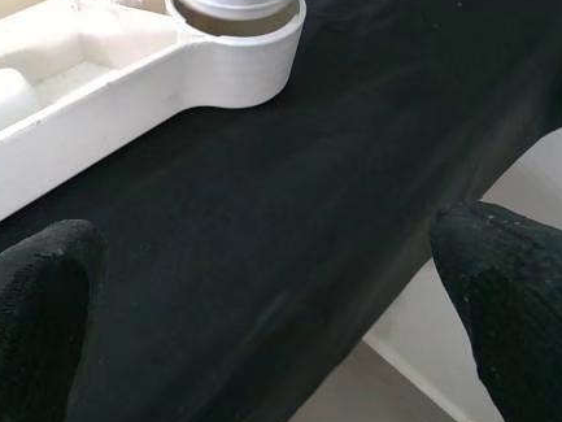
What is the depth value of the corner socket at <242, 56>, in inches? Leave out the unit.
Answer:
8.9
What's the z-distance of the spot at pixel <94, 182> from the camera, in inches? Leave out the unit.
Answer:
8.7
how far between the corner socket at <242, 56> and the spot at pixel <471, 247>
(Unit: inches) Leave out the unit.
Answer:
6.4
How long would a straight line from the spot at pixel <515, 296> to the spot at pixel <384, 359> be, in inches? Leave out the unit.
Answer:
33.4
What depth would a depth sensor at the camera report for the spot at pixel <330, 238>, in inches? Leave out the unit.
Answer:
9.1
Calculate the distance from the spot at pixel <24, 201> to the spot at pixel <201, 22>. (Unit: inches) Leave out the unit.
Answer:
4.2
